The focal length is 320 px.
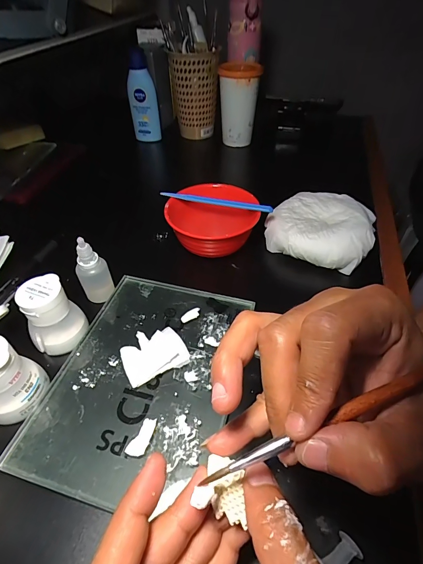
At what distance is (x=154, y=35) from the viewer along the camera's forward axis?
621 mm

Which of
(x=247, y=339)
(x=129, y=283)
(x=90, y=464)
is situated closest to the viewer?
(x=247, y=339)

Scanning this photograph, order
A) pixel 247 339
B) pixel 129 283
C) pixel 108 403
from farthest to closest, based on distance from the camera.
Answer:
pixel 129 283 → pixel 108 403 → pixel 247 339

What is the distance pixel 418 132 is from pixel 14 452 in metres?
1.064

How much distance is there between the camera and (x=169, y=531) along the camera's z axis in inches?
5.34

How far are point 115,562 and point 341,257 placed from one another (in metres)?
0.319

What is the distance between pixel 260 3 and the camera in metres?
0.528

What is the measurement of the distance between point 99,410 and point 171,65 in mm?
571

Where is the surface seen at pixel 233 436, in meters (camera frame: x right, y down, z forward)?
(0.011, 0.078, 0.159)

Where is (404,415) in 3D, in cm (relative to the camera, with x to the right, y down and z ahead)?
(8.2, 5.6, 13.4)

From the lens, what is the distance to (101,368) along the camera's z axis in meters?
0.274

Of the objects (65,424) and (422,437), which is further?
(65,424)

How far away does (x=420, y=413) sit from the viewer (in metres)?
0.134

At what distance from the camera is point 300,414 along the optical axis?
0.421ft

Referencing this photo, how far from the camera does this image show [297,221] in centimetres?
37.6

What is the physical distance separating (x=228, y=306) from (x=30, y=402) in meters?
0.191

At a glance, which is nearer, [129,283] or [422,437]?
[422,437]

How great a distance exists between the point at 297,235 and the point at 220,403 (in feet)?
0.869

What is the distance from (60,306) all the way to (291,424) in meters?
0.221

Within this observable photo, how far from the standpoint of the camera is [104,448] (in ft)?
0.770

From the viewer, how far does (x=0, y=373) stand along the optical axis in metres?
0.222

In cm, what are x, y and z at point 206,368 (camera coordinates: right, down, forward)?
(-0.4, 7.5, 27.3)
